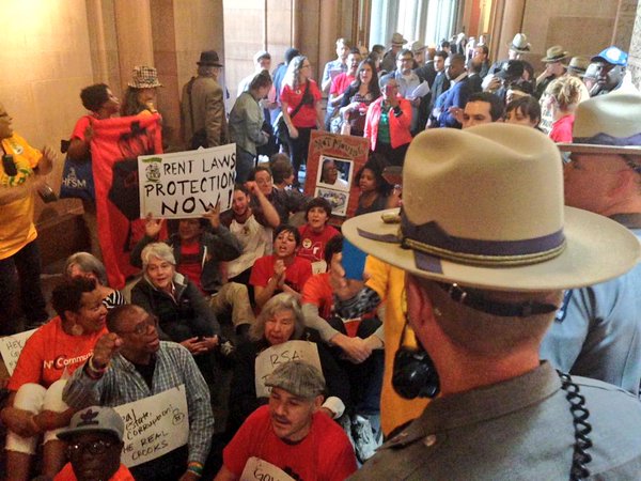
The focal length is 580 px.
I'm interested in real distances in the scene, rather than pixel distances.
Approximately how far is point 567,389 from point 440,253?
332 millimetres

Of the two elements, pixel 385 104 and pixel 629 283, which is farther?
pixel 385 104

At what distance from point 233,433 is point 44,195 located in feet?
7.78

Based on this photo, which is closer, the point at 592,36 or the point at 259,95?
the point at 259,95

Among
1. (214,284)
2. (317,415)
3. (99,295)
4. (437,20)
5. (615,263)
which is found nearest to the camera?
(615,263)

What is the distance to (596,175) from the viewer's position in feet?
6.11

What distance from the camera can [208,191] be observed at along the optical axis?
473 centimetres

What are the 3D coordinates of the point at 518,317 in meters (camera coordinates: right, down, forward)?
(0.33, 0.13, 0.97)

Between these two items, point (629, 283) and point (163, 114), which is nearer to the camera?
point (629, 283)

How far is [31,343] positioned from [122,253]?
1831 millimetres

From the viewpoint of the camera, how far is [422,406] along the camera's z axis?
75.7 inches

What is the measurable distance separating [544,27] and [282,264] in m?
11.8

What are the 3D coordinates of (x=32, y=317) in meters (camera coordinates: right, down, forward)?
(-2.23, 0.60, 4.50)

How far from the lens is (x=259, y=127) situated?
683 cm

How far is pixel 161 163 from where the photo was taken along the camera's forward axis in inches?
179

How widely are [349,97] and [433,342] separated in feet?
25.9

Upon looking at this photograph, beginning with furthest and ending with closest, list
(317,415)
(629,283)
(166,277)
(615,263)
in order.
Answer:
(166,277)
(317,415)
(629,283)
(615,263)

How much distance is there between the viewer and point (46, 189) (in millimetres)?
4352

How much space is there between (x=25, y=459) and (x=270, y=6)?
9707 millimetres

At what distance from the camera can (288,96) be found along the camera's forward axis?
8.20 metres

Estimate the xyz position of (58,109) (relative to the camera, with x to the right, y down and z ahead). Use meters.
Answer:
(-2.50, -1.25, 5.54)

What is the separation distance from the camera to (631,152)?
1.80 metres

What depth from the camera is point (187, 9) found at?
259 inches
